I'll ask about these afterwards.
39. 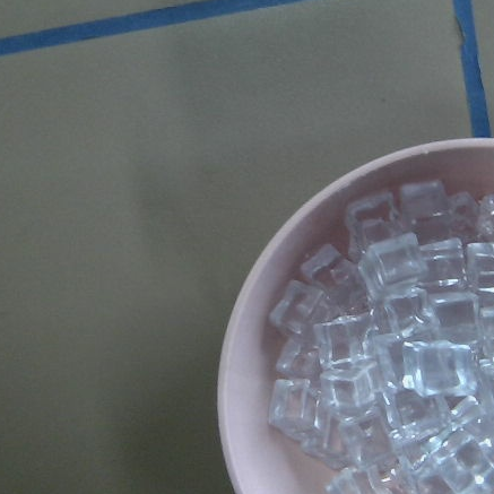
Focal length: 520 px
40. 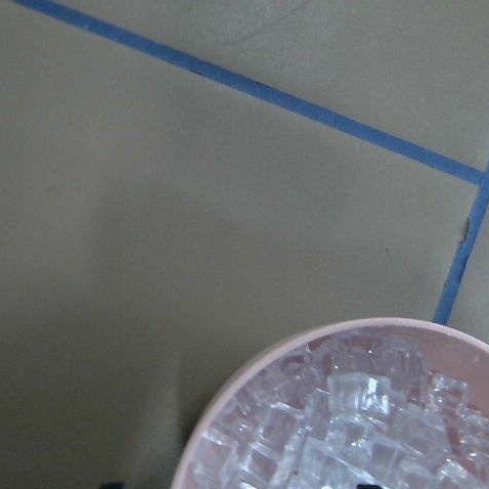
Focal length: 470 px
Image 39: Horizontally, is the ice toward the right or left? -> Right
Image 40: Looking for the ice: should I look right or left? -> Right
